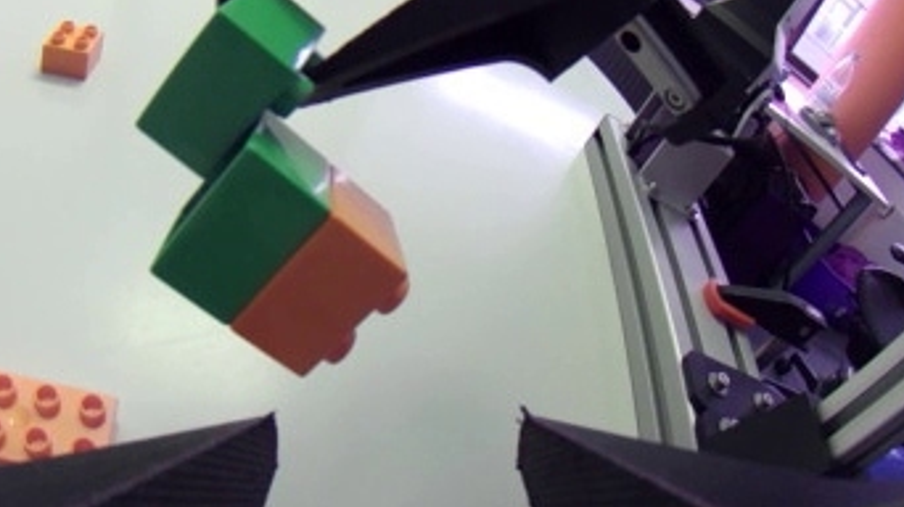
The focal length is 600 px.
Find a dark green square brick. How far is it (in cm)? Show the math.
Location: (255, 212)
Edge pixels: (206, 185), (284, 257)
Span in the image = sqrt((284 - 206)^2 + (257 - 185)^2) = 106 px
Physical span: about 1.9 cm
Depth = focal length * physical span / span in the image = 600 * 1.9 / 106 = 10.8 cm
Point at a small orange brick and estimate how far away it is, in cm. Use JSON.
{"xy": [72, 40], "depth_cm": 30.2}
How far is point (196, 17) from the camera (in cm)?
41.1
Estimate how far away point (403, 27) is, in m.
0.116
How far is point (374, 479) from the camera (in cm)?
22.2
